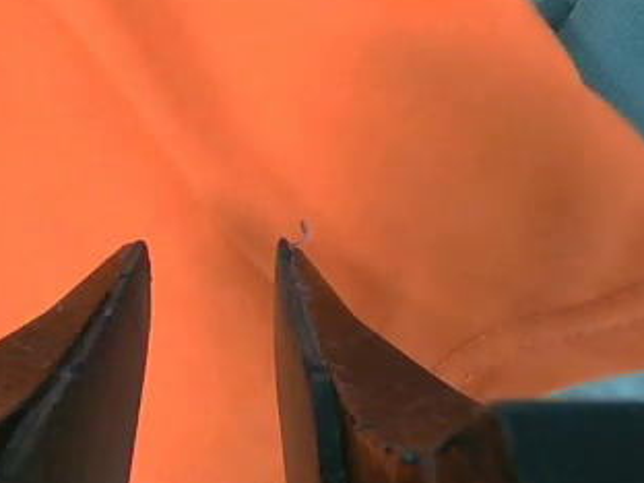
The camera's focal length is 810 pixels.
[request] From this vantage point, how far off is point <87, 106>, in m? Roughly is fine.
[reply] ~0.17 m
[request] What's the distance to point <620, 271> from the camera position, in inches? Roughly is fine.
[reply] ~6 in
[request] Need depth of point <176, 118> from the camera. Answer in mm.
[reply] ~163 mm
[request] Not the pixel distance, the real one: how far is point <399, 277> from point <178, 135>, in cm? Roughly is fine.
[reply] ~5 cm
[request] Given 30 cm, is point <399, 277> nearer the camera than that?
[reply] Yes
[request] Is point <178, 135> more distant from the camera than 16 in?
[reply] No
